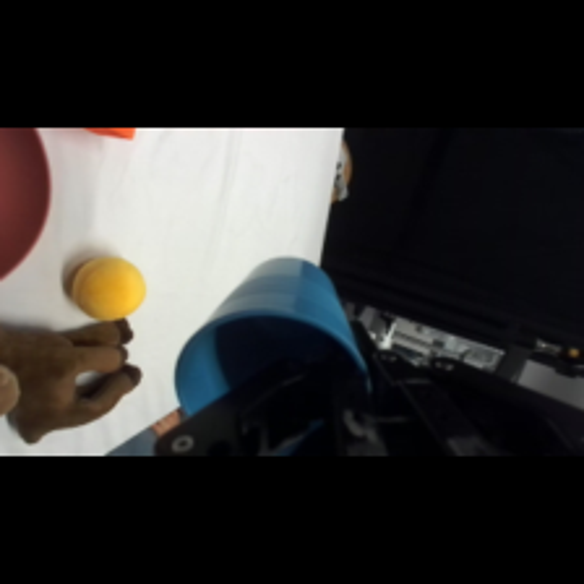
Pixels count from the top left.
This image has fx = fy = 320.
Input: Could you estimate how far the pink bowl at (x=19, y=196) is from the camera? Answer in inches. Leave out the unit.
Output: 9.0
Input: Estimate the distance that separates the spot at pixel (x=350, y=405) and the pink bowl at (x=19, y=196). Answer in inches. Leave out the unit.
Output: 10.9
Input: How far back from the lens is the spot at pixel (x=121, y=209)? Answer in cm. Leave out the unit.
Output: 33.7
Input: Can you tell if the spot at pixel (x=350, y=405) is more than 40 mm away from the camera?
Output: yes
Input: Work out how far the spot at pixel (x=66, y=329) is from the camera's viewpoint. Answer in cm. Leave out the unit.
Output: 32.6
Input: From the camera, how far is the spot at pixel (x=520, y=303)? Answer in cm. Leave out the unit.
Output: 90.6
